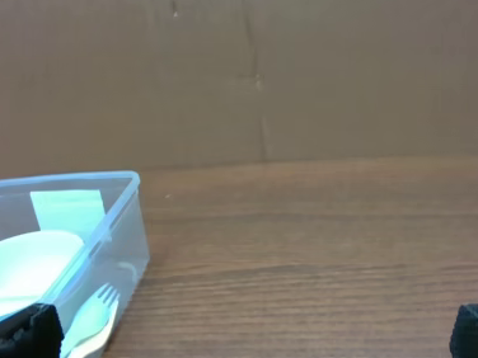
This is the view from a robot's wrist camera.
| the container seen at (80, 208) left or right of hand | Left. |
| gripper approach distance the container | 31.1 cm. |
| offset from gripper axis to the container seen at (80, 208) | Left by 18.3 cm, down by 14.1 cm. |
